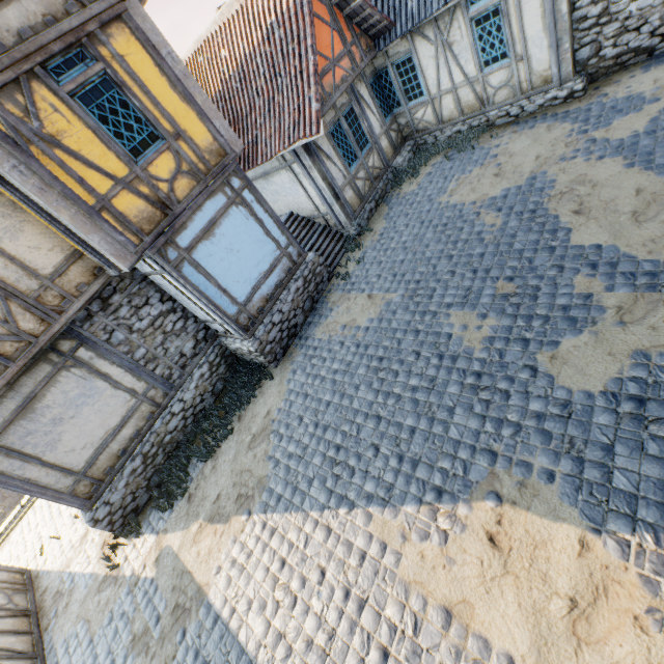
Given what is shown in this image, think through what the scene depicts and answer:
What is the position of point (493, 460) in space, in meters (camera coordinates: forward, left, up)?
(4.70, -2.28, -1.81)

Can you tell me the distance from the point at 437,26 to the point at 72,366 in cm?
1259

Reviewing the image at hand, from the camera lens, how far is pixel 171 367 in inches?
337

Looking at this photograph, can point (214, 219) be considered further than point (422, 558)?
Yes

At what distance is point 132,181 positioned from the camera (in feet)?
20.8

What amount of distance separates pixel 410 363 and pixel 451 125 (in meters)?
9.04

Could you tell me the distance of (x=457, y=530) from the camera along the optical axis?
4.42 metres

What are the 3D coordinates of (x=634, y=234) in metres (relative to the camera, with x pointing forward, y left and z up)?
(5.63, -5.13, 1.65)

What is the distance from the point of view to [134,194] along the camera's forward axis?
639cm

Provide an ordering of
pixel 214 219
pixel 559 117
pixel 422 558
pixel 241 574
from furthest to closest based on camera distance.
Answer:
pixel 559 117 → pixel 214 219 → pixel 241 574 → pixel 422 558

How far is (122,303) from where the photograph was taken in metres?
7.68

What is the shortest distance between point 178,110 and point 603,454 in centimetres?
932

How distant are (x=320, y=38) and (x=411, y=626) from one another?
11.9m

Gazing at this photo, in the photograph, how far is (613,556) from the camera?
3533 millimetres

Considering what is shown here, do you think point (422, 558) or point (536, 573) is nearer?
point (536, 573)

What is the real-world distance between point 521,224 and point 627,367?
3869mm

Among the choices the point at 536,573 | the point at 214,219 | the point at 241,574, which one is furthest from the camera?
the point at 214,219

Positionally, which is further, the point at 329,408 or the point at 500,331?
the point at 329,408

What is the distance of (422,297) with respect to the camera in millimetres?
7434

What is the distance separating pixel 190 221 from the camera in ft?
23.3

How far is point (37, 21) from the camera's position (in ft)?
17.1

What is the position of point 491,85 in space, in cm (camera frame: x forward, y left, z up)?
(966, -464, 717)

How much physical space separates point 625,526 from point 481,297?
13.3 ft
